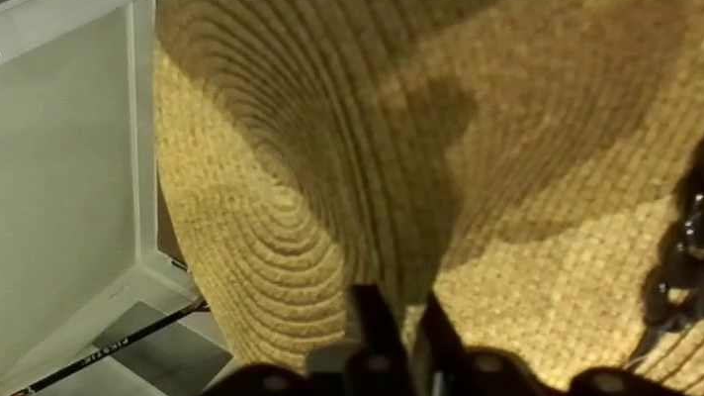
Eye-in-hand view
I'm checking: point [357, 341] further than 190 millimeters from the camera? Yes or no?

no

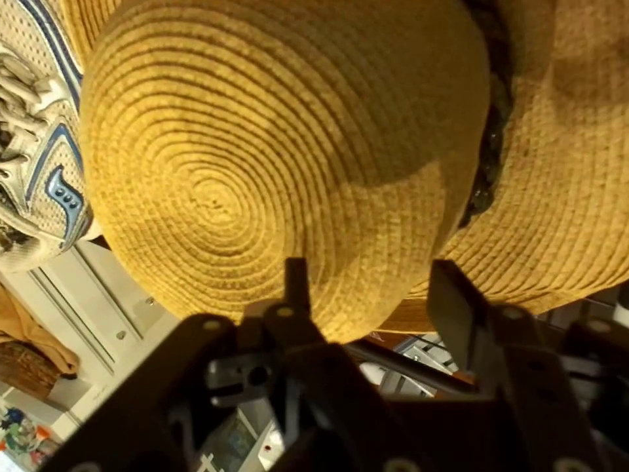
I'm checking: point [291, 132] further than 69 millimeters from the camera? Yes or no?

yes

